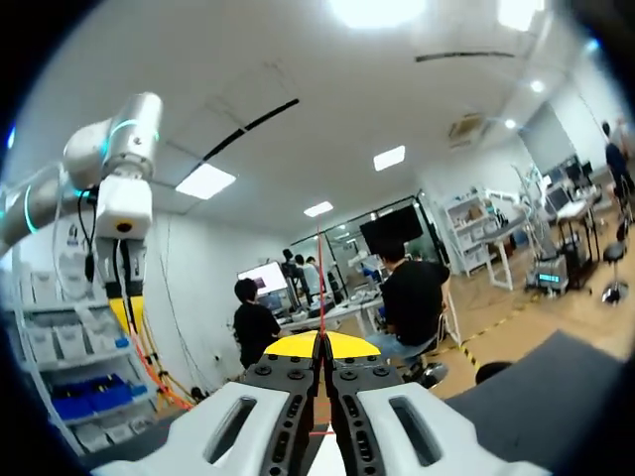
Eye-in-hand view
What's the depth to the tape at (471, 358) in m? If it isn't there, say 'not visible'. About 1.2 metres.
